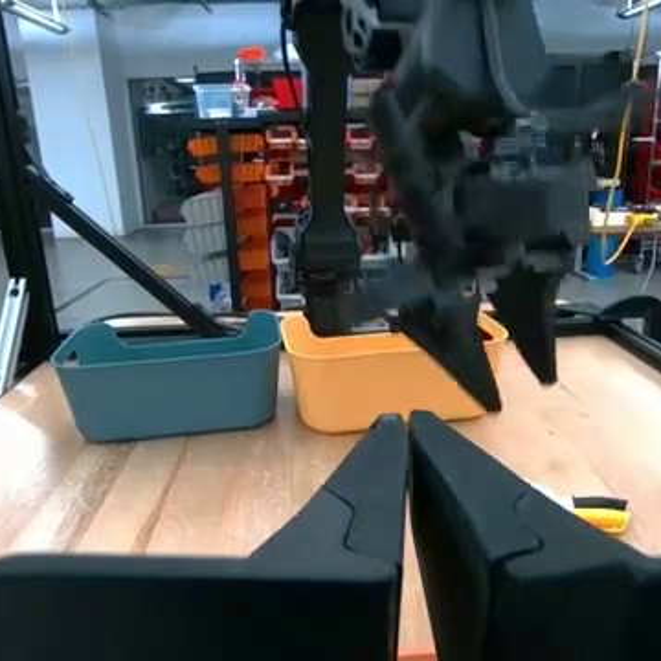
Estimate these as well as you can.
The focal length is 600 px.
**Question:** how far do I still have to push forward to be even with the blue tray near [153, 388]
**Answer:** 0.370 metres

**Question:** How far from the tips of my gripper is the yellow bin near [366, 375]?
**Answer:** 0.433 metres

**Question:** Which way is the blue tray from the gripper, left or right?
**Answer:** left

